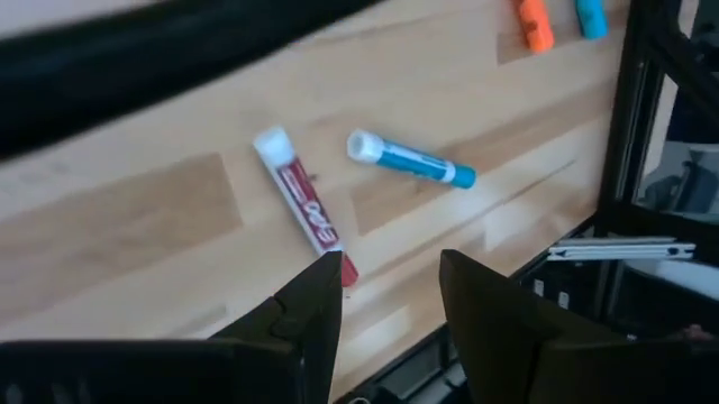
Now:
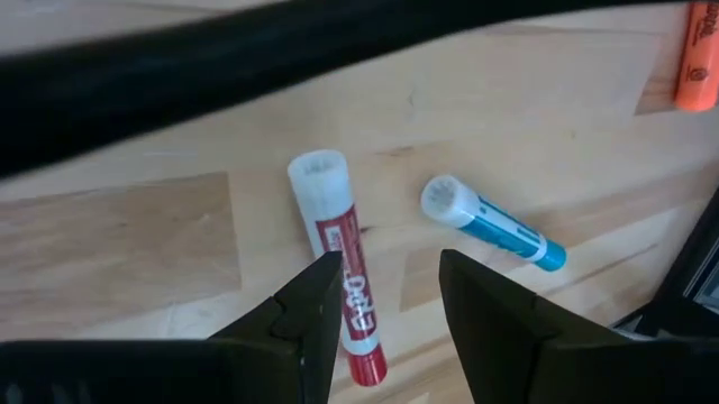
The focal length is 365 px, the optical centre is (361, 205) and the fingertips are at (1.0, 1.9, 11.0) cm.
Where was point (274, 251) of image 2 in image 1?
[258, 198]
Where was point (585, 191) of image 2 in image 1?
[482, 125]
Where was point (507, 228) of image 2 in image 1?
[413, 158]
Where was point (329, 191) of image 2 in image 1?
[278, 148]
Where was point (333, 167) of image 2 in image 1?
[275, 135]
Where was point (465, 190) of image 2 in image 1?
[370, 135]
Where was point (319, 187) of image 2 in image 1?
[271, 147]
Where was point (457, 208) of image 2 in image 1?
[367, 148]
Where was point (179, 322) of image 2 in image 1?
[207, 253]
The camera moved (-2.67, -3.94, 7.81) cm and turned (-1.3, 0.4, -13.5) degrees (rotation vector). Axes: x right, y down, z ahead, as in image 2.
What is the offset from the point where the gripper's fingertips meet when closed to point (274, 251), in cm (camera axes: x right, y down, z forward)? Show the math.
Same point in image 1: (258, 198)
Lens distortion: small
Without the rotation = (258, 198) rotated by (1.3, -0.4, 13.5) degrees = (261, 166)
Shift in y = 166 − 251 = -85 px
Pixels from centre = 166 − 205 = -39 px
Depth = (focal length × move down − pixels from centre × move ahead) ÷ shift = (365 × (-3.94) − (-39) × 7.81) ÷ (-85) = (-1438.1 − (-304.59)) ÷ (-85) = -1133.51 ÷ (-85) = 13.3 cm
Right of the camera = (x − centre x) × depth ÷ focal length = (274 − 361) × 13.3 ÷ 365 = -3.2 cm
Down from the camera = (y − centre y) × depth ÷ focal length = (251 − 205) × 13.3 ÷ 365 = 1.7 cm
Offset = (right, down, depth) − fingertips = (-3.2, 1.7, 13.3) − (1.0, 1.9, 11.0) = (-4.2, -0.2, 2.3) cm
Between the fingers? no
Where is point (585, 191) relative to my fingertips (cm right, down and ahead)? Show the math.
Same point in image 1: (482, 125)
Lens distortion: small
Without the rotation = (482, 125) rotated by (1.3, -0.4, 13.5) degrees = (496, 147)
Shift in x = 496 − 585 = -89 px
Pixels from centre = 496 − 361 = 135 px
Depth = (focal length × move right − pixels from centre × move ahead) ÷ shift = (365 × (-2.67) − 135 × 7.81) ÷ (-89) = (-974.55 − 1054.35) ÷ (-89) = -2028.9 ÷ (-89) = 22.8 cm
Right of the camera ≈ 14.2 cm
Down from the camera ≈ -0.9 cm
Offset = (right, down, depth) − fingertips = (14.2, -0.9, 22.8) − (1.0, 1.9, 11.0) = (13.2, -2.8, 11.8) cm
Between the fingers? no
